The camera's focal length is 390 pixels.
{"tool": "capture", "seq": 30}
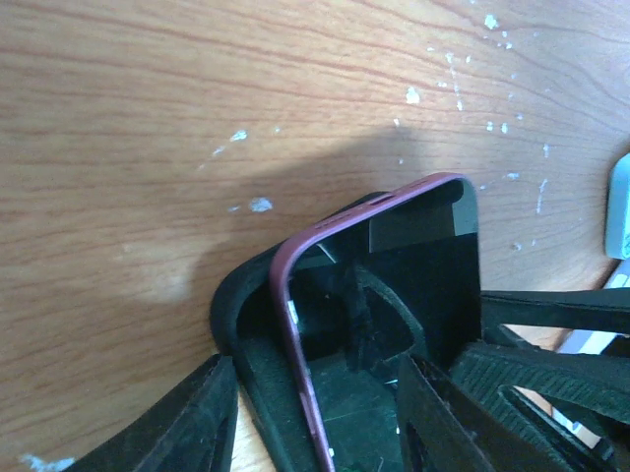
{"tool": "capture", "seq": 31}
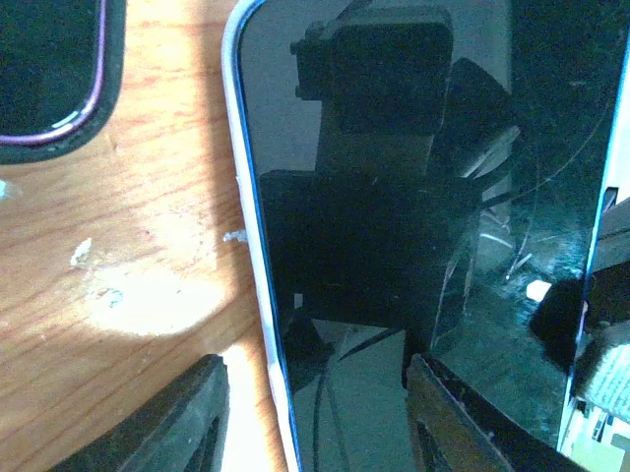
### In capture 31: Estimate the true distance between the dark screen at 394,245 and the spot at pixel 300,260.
2.2 centimeters.

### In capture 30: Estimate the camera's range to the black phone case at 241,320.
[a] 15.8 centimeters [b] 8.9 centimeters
[b] 8.9 centimeters

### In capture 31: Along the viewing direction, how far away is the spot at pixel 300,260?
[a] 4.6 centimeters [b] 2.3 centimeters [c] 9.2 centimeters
[c] 9.2 centimeters

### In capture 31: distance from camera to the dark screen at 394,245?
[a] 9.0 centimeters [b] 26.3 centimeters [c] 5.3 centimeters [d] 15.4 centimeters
[a] 9.0 centimeters

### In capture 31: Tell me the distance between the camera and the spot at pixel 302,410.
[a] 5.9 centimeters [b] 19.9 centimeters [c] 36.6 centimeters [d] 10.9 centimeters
[d] 10.9 centimeters

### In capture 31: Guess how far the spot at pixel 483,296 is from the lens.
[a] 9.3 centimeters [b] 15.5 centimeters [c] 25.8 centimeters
[a] 9.3 centimeters

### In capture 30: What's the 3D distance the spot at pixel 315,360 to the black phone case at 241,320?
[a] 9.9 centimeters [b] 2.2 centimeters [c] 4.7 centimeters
[b] 2.2 centimeters

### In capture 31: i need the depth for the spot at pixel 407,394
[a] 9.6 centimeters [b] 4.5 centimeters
[a] 9.6 centimeters

